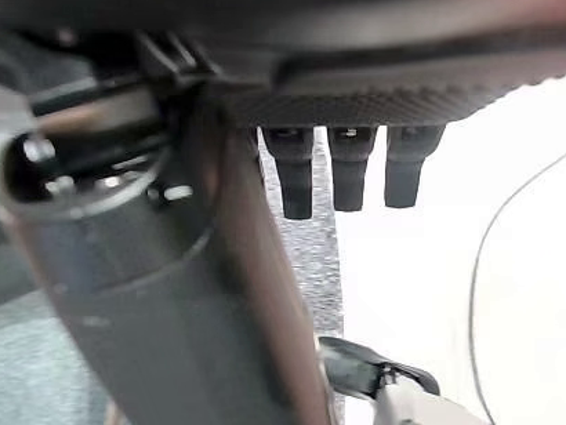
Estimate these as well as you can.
Input: Between the surface at (238, 312) and the surface at (550, 265), how far is it in metres? Format: JSON
Output: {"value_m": 0.694}
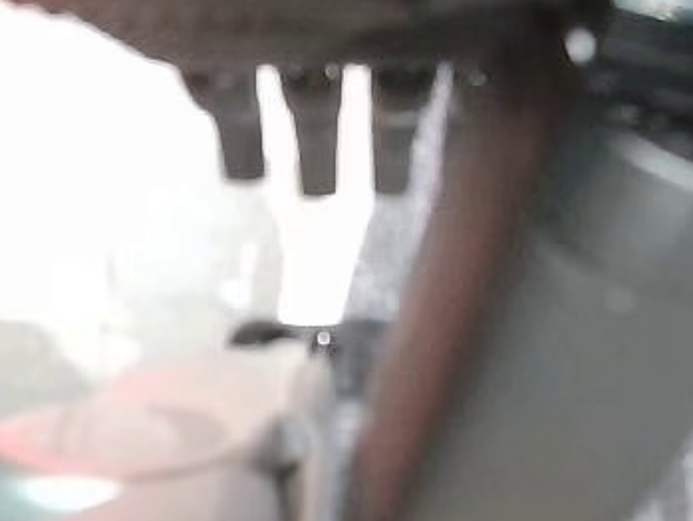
Input: Between the surface at (453, 265) and the surface at (392, 382), how far is it in metres? Format: JSON
Output: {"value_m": 0.020}
